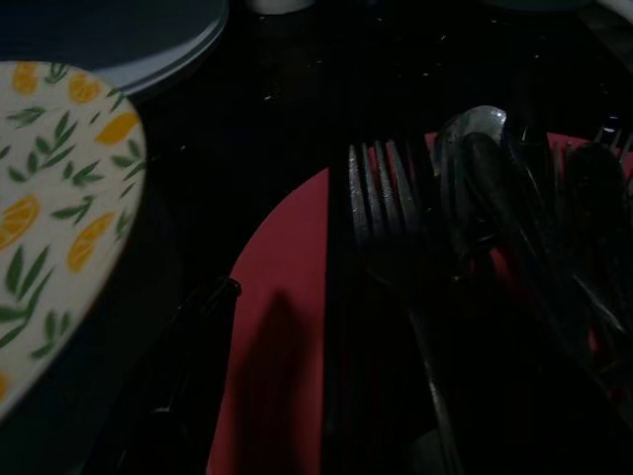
Pixel (610, 352): more than 7.5cm from the lens or not?
=> Yes.
The spoon at (475, 163): more than 30cm from the lens or not?
=> No.
The pink plate at (283, 298): more than 6cm from the lens or not?
=> Yes.
Pixel (594, 150): more than 10cm from the lens or not?
=> Yes.
